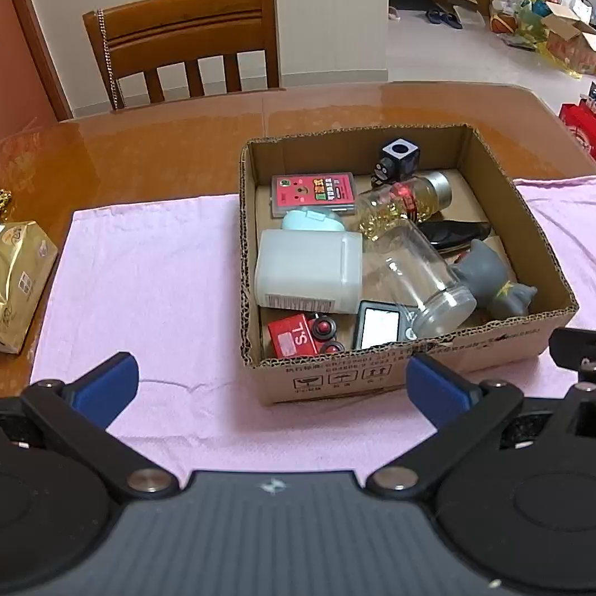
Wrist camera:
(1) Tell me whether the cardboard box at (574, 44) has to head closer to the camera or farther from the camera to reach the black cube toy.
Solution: Closer
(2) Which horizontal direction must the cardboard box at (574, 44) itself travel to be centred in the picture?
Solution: Left
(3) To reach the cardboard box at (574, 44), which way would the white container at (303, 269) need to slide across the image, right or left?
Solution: Right
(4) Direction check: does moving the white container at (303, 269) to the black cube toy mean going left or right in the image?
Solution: Right
